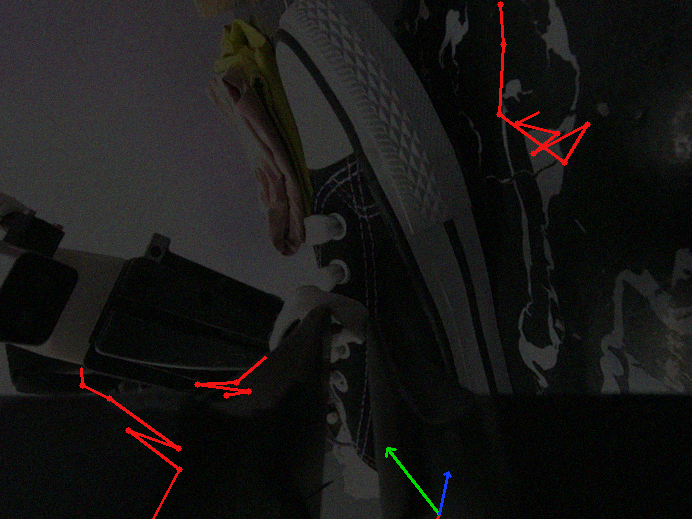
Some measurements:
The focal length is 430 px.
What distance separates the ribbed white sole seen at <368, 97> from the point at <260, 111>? about 333 mm
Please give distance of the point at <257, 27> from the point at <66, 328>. about 396 mm
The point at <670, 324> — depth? about 88 mm
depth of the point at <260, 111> about 426 mm
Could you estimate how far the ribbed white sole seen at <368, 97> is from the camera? about 126 mm
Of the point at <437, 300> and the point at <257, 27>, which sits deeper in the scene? the point at <257, 27>
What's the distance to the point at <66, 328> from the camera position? about 204 mm
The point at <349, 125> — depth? about 130 mm
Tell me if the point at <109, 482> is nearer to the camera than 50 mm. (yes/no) yes
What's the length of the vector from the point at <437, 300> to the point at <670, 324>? about 73 mm
